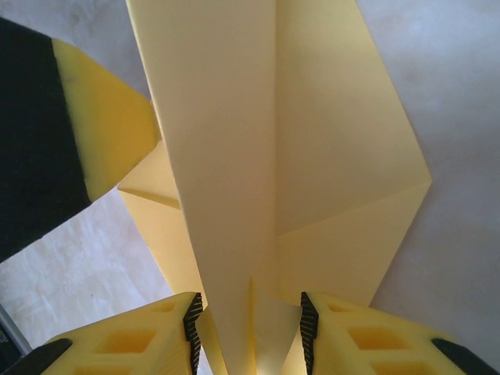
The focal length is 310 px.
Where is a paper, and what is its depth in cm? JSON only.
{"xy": [292, 146], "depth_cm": 10.0}
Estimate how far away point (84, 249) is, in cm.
19.5
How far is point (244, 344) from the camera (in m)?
0.10
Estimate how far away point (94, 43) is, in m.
0.17
